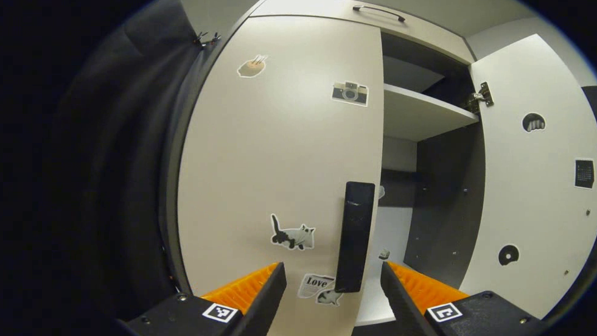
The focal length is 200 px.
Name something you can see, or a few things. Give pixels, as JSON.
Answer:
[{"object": "bar handle", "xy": [357, 8]}]

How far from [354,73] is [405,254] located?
0.57m

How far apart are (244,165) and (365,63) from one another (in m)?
0.23

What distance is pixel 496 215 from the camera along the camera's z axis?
0.18m

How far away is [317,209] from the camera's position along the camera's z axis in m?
0.21

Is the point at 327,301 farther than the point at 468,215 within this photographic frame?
No

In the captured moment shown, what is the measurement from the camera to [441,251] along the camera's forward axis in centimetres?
32.3

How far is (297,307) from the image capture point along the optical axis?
20.2cm

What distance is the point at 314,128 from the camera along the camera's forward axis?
0.22m

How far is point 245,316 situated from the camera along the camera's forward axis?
6.7 cm

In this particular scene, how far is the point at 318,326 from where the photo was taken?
198 millimetres

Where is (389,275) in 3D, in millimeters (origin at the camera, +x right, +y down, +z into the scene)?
(62, 88, 109)

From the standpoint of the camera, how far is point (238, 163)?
8.53 inches

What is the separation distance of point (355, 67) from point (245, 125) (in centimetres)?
17.1

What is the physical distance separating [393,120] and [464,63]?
0.809 ft

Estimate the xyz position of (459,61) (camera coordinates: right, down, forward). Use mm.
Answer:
(328, -279, 250)

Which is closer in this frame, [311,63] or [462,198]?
[311,63]
